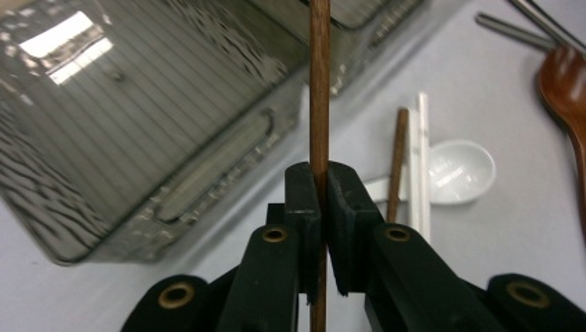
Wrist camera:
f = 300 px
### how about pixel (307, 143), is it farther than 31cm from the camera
No.

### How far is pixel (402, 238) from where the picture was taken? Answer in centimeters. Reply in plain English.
Along the camera's viewing axis, pixel (402, 238) is 7.1cm out.

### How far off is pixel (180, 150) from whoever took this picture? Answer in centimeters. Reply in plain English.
Pixel (180, 150) sits 21.9cm from the camera.

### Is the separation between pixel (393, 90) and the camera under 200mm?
No.

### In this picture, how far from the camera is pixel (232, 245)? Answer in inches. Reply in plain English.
The distance from the camera to pixel (232, 245) is 7.8in.

